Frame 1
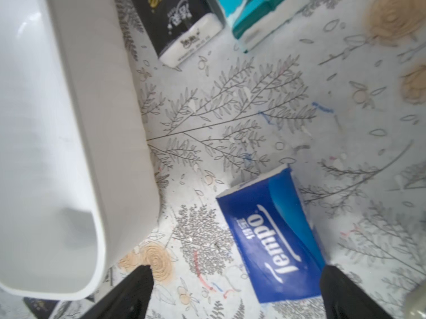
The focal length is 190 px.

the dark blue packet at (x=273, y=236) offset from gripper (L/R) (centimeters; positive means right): 2.1
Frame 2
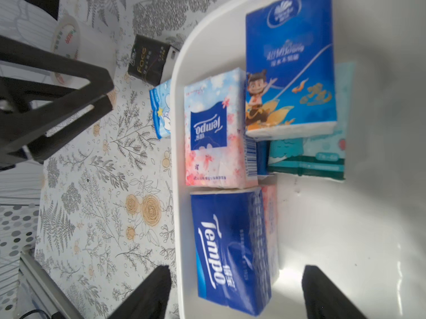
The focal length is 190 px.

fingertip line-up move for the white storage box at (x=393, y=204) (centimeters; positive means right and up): 10.9, 0.8
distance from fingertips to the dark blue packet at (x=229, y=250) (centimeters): 2.8
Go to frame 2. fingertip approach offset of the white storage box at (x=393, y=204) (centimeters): 4.6
